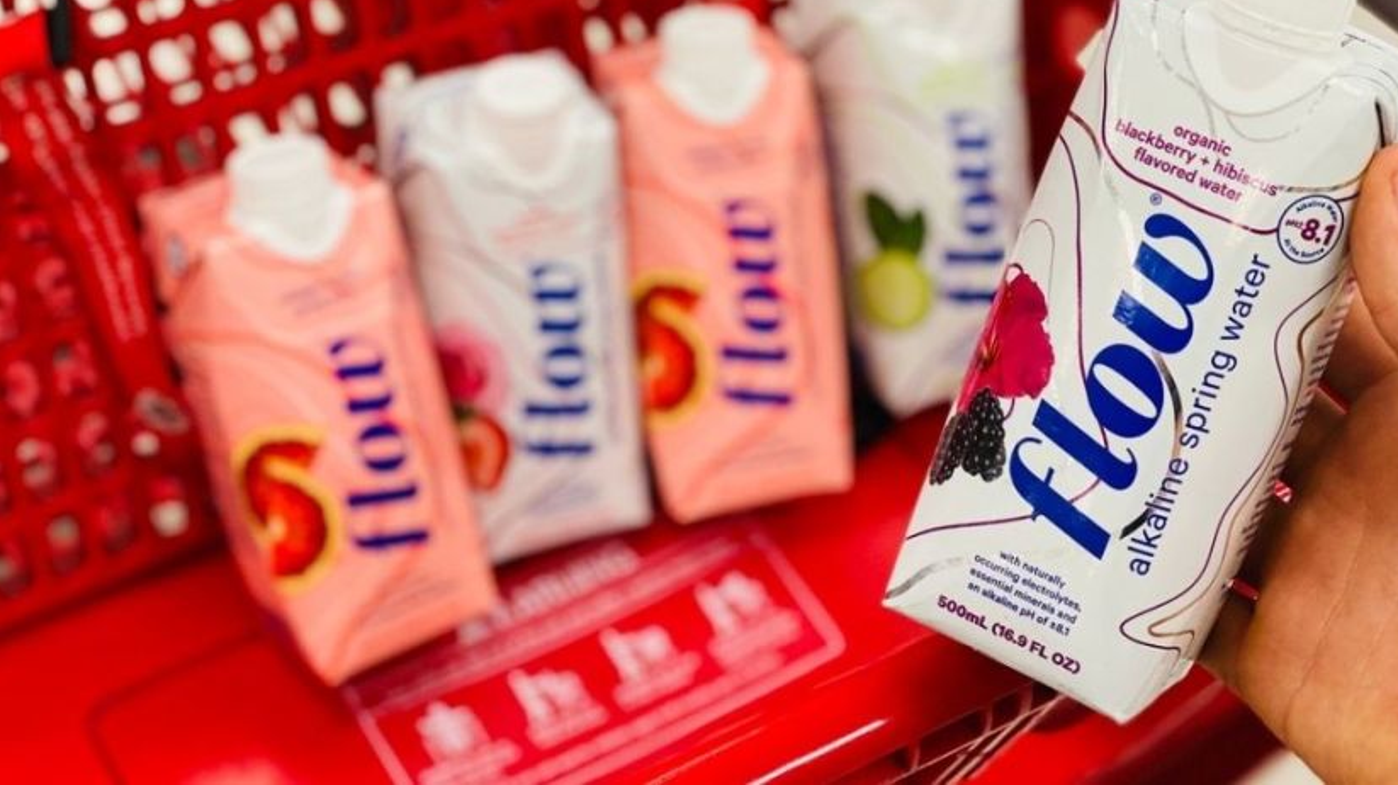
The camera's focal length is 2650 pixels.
range to the blackberry hibiscus carton at [1157, 327]:
0.632 m.
d(the blackberry hibiscus carton at [1157, 327], the pink carton at [320, 405]):
0.312 m.
the pink carton at [320, 405] observed depth:
0.831 m.
point [260, 500] / point [634, 415] distance:
0.139 m.
point [1364, 410] distance from viewpoint:
0.736 m.
